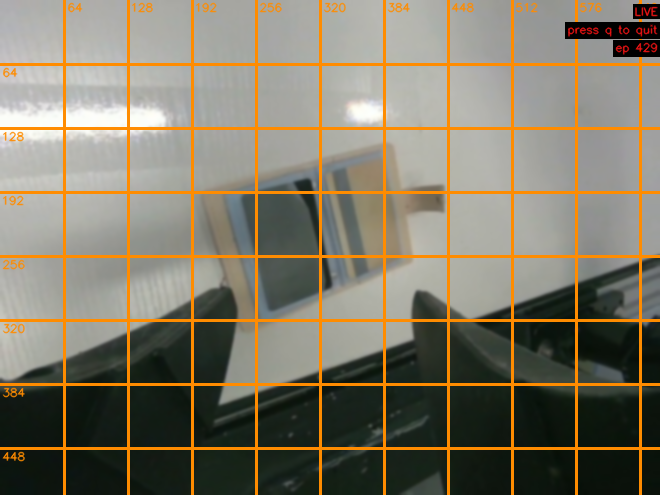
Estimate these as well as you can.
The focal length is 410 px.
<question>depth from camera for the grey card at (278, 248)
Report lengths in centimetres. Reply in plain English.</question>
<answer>Measured from the camera, the grey card at (278, 248) is 28.6 cm away.</answer>
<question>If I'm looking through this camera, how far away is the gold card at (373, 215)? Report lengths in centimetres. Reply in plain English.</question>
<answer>The gold card at (373, 215) appears at a camera distance of 32.3 cm.</answer>
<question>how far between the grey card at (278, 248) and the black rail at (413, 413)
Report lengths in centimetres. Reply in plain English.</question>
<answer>Measured in 3D, the distance from the grey card at (278, 248) to the black rail at (413, 413) is 21.6 cm.</answer>
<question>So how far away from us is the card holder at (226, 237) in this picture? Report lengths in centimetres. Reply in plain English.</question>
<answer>The card holder at (226, 237) lies at roughly 26.9 cm from the camera.</answer>
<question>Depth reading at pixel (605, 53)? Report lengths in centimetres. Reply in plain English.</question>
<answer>The distance between the lens and pixel (605, 53) is 45.7 cm.</answer>
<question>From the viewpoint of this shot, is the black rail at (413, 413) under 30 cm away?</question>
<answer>No.</answer>
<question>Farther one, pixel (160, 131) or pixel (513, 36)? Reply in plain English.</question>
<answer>In this photo, of pixel (160, 131) and pixel (513, 36), the more distant one is pixel (513, 36).</answer>
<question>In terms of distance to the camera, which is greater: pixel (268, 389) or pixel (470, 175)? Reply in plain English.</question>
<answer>Of pixel (268, 389) and pixel (470, 175), the one sitting further away is pixel (470, 175).</answer>
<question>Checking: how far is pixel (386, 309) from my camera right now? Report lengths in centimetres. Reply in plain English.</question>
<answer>Along the camera's viewing axis, pixel (386, 309) is 34.8 cm out.</answer>
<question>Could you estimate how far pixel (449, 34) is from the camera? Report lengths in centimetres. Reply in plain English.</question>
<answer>The camera is separated from pixel (449, 34) by 34.1 cm.</answer>
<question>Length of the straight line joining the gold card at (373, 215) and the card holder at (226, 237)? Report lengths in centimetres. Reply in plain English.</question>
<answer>The distance of the gold card at (373, 215) from the card holder at (226, 237) is about 11.8 cm.</answer>
